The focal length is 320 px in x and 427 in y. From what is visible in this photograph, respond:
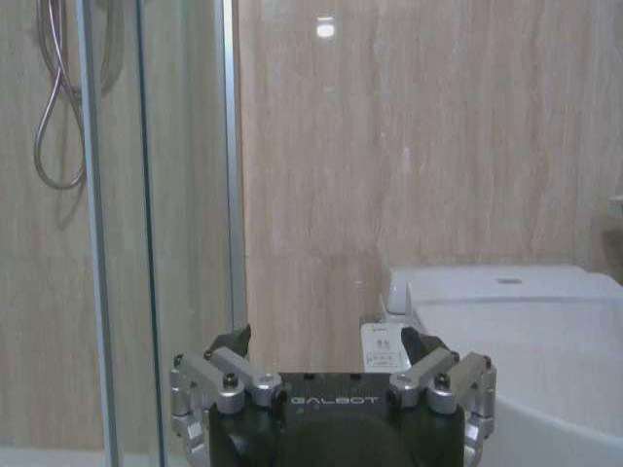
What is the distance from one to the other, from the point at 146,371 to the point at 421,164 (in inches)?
26.21

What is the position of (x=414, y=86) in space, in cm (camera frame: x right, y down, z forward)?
(24.2, -28.3, 77.1)

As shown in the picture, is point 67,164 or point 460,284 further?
point 67,164

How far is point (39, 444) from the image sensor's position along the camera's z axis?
2.948ft

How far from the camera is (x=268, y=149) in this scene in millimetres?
820

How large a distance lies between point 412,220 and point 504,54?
0.363 meters

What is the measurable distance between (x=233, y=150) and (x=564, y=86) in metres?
0.800

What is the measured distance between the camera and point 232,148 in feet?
2.582

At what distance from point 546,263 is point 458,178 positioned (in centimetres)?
26.6

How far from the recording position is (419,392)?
11.9 centimetres

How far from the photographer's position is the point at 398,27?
0.769 m

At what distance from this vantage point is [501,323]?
47.2 cm

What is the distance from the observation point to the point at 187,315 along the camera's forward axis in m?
0.618

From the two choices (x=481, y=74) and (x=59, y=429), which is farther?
(x=59, y=429)

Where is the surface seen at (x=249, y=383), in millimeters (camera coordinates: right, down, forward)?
(-25, 41, 122)

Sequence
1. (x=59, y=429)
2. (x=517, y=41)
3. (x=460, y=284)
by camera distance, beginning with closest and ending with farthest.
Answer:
(x=460, y=284) < (x=517, y=41) < (x=59, y=429)

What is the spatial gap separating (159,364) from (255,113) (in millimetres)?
514

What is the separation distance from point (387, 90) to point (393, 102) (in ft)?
0.085

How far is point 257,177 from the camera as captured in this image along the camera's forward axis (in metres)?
0.827

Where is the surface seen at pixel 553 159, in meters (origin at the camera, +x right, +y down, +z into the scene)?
(0.572, -0.147, 0.754)

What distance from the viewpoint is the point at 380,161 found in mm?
792

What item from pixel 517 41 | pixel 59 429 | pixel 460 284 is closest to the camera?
pixel 460 284
